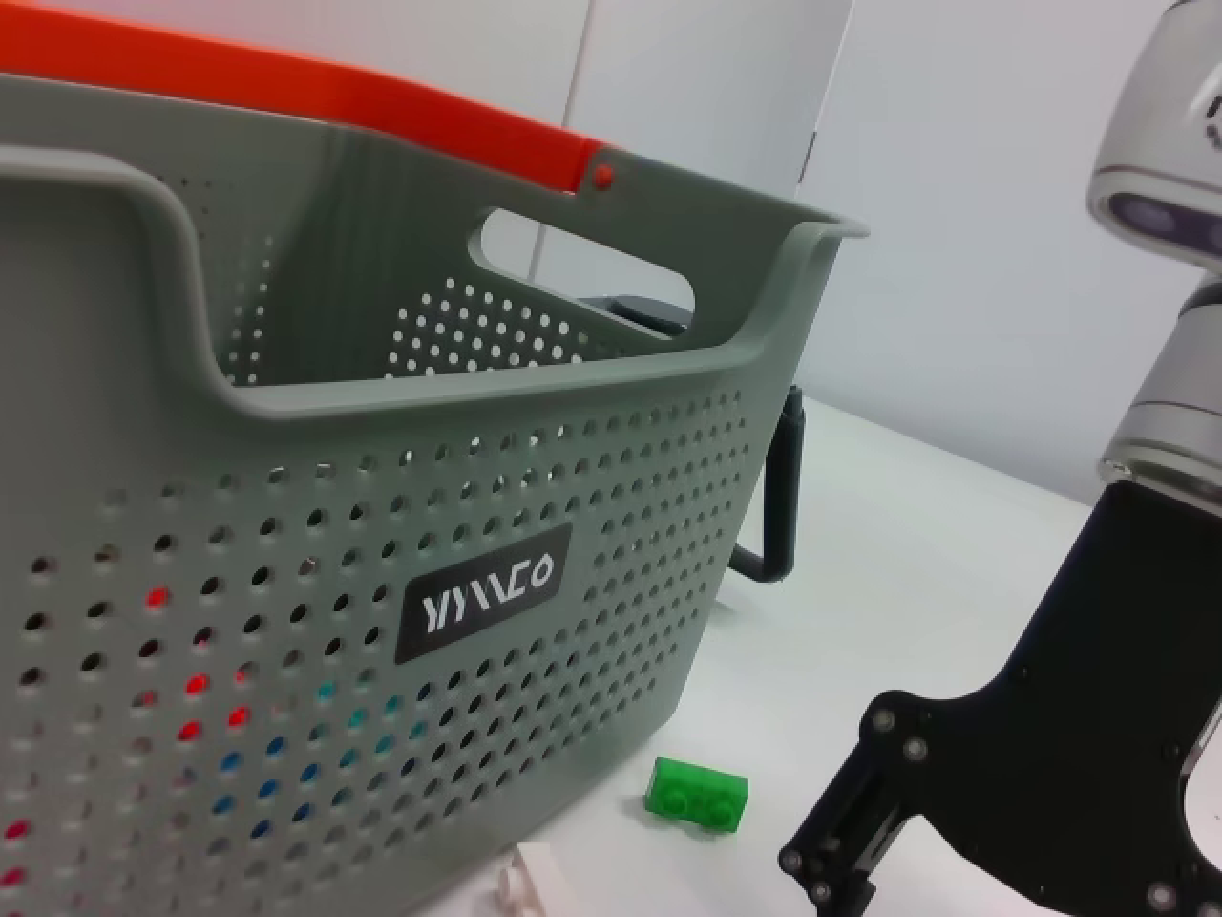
(1) How long is the green block at (694, 793), measured along its longest visible side? (in centimetres)
Solution: Around 3.2 centimeters.
